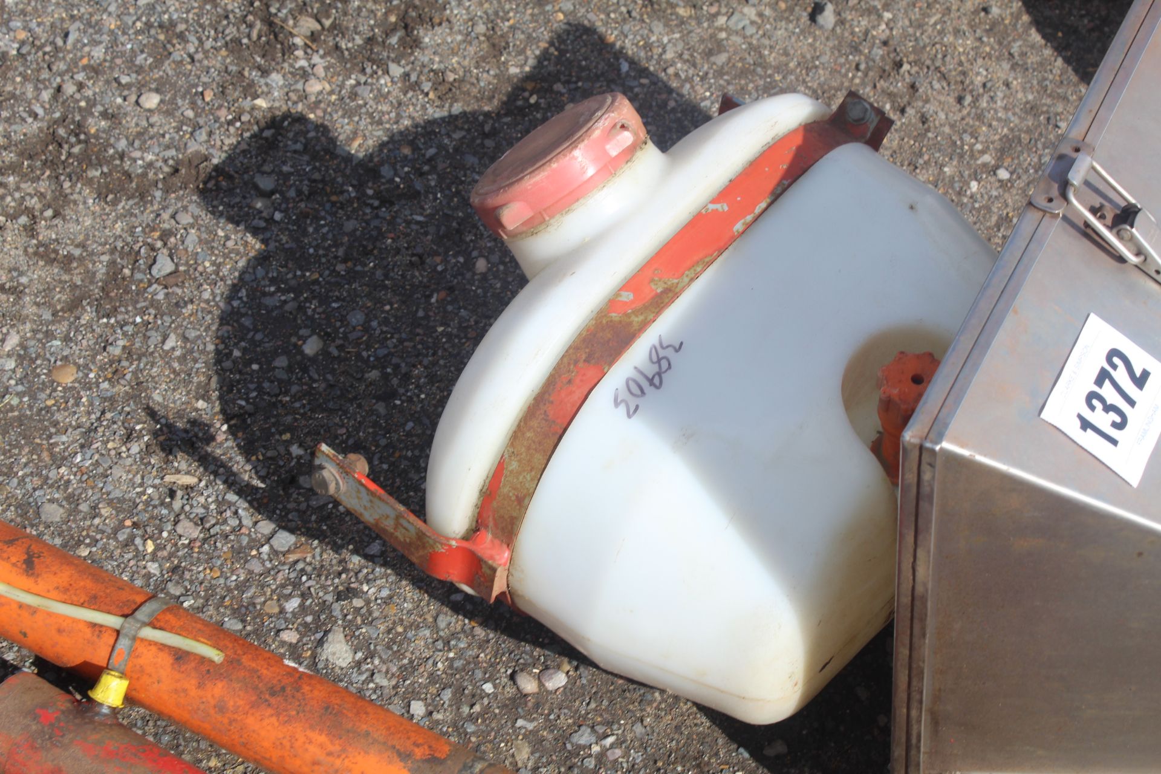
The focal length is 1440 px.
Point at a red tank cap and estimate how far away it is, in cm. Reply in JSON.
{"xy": [557, 165], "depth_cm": 104.9}
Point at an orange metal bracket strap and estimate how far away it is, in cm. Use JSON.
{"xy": [599, 357], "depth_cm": 99.4}
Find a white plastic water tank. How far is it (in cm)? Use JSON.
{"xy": [734, 415], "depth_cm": 98.5}
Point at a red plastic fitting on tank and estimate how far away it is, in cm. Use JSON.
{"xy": [900, 403], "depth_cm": 96.6}
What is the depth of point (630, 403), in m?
0.99
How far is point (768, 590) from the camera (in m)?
0.98
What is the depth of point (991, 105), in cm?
155.3
